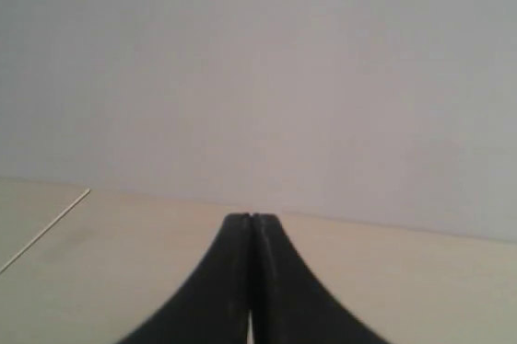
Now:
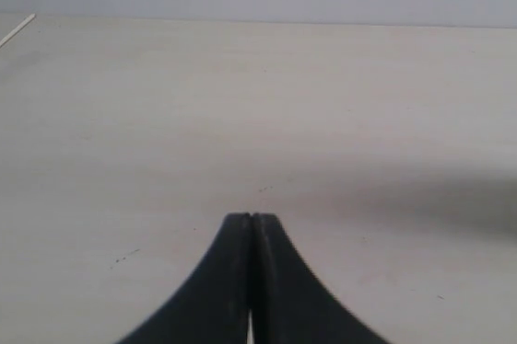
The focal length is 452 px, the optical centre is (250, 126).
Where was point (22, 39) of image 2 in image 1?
[74, 214]
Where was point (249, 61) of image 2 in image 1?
hidden
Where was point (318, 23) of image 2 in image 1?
[332, 220]
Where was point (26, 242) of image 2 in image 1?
out of view
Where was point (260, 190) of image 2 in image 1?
out of view
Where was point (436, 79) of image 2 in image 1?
[437, 296]
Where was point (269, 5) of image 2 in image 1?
[290, 201]
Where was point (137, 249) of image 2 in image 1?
out of view
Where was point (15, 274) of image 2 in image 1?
out of view
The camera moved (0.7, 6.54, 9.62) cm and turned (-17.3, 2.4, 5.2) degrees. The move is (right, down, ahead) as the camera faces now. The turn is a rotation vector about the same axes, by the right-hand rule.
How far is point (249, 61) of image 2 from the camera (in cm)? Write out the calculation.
Match in image 1: hidden, so can't triangulate
Depth ≈ 56.9 cm
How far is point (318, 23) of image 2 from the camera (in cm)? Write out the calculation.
Match in image 1: (332, 220)
Lens distortion: small
With the camera's turn undone = (332, 220) rotated by (17.3, -2.4, -5.2) degrees = (313, 75)
Shift in y = 75 − 23 = 52 px
Pixels from centre = 75 − 126 = -51 px
Depth = (focal length × move down − pixels from centre × move ahead) ÷ shift = (452 × 6.54 − (-51) × 9.62) ÷ 52 = (2956.08 − (-490.62)) ÷ 52 = 3446.7 ÷ 52 = 66.3 cm
